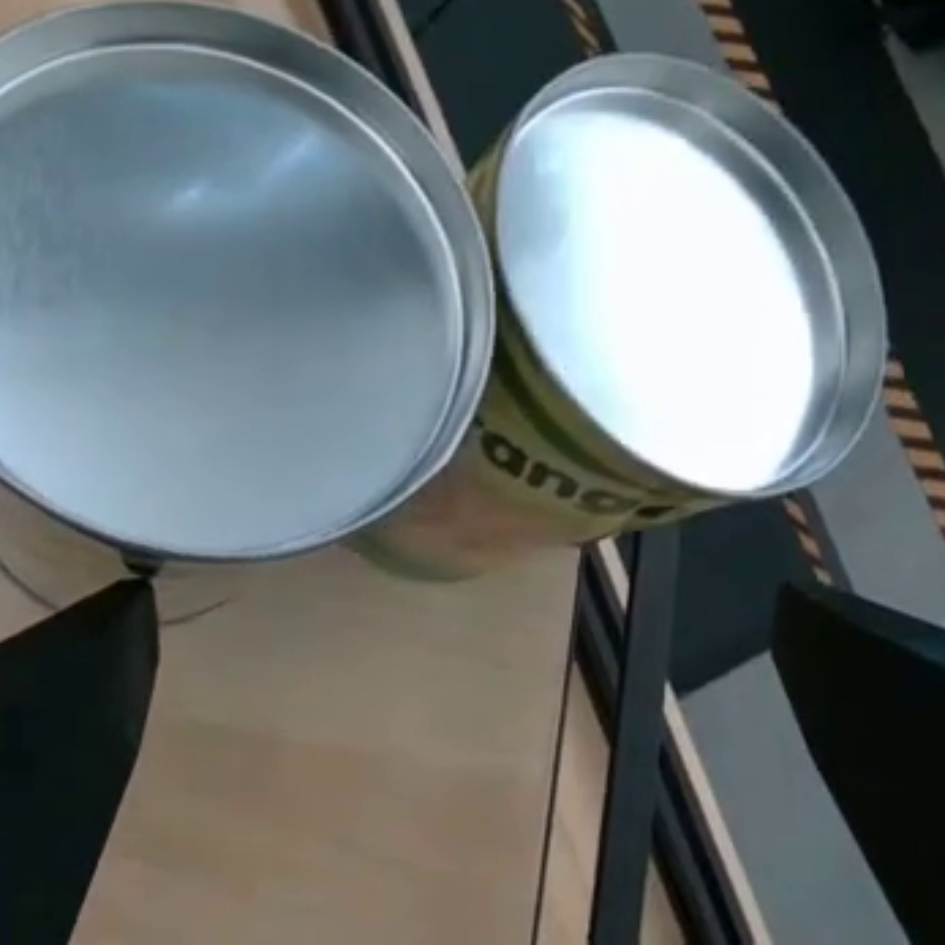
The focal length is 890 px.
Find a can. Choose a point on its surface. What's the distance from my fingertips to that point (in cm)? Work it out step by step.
Where the fingertips would meet: at (481, 610), depth ~ 10.9 cm
Can: at (690, 349), depth ~ 13.4 cm
Forward = object depth - fingertip depth = 13.4 - 10.9 = 2.5 cm
Right of the fingertips ~ 3.4 cm
Down from the fingertips ~ -3.5 cm
Total distance = sqrt(forward**2 + right**2 + down**2) = sqrt(2.5**2 + 3.4**2 + (-3.5)**2) = 5.5 cm
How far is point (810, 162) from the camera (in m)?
0.15
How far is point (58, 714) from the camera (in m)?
0.08
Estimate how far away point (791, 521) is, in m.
1.59
